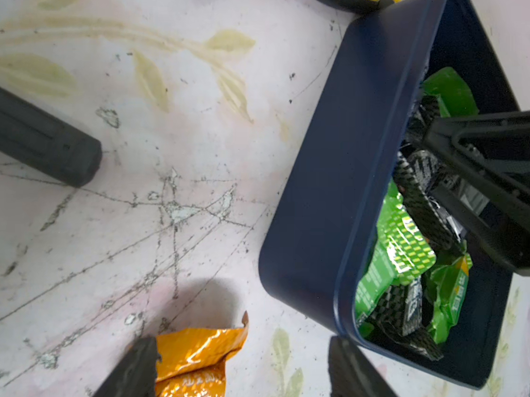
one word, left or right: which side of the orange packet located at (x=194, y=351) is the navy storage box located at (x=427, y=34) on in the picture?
right
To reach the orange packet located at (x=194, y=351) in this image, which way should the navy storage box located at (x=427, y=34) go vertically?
down
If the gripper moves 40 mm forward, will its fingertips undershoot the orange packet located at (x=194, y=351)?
no
